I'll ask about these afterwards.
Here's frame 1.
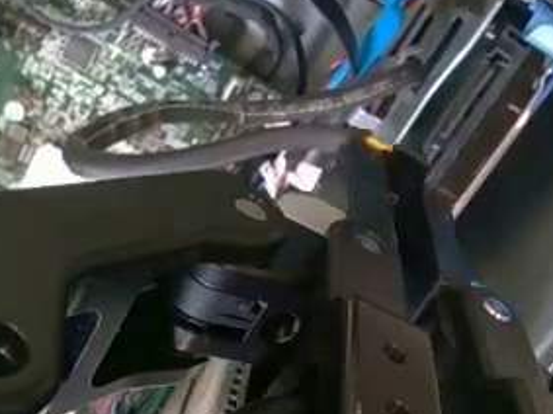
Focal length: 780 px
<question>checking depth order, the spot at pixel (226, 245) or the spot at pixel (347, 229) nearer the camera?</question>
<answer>The spot at pixel (226, 245).</answer>
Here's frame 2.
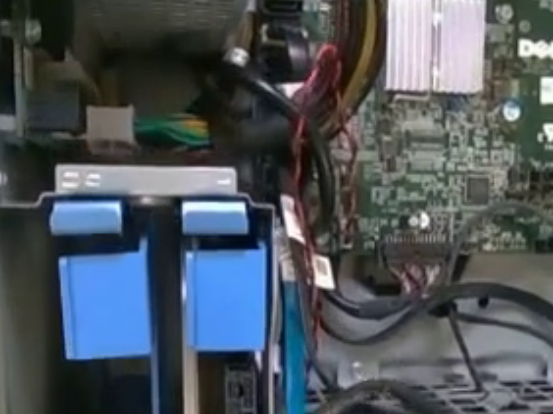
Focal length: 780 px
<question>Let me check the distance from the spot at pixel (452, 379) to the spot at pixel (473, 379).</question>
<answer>Around 0.4 inches.</answer>
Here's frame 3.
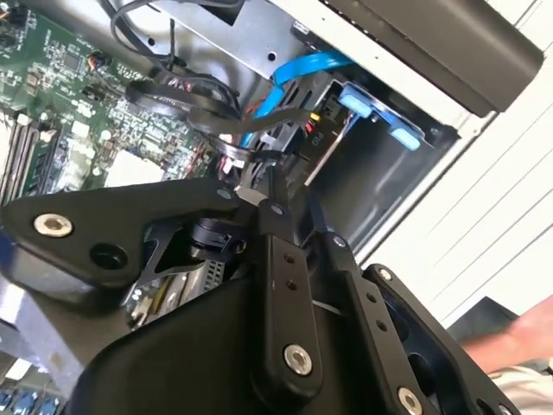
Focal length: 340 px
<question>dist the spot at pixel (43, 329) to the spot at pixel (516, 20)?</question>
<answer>Around 14.8 inches.</answer>
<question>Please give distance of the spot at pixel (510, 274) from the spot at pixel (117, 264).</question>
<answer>Around 19.1 inches.</answer>
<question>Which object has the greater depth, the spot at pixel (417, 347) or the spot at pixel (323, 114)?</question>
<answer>The spot at pixel (323, 114).</answer>
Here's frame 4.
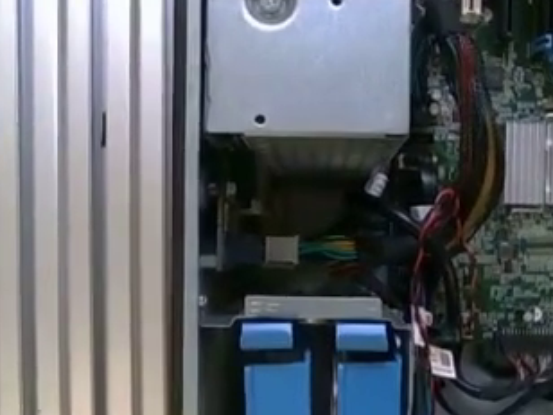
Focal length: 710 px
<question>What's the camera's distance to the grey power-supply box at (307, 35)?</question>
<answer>Around 8.7 inches.</answer>
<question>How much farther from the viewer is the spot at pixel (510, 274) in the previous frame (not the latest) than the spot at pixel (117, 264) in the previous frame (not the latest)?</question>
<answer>Around 13.8 inches.</answer>
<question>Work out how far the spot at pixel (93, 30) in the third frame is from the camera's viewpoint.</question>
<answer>Around 11.3 inches.</answer>
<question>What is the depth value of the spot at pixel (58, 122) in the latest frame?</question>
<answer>Around 15.3 inches.</answer>
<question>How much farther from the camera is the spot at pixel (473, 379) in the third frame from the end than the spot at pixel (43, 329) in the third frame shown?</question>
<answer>11.4 inches.</answer>
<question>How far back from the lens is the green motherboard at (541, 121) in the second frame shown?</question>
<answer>Around 14.0 inches.</answer>
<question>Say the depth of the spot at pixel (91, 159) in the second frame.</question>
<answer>Around 9.8 inches.</answer>
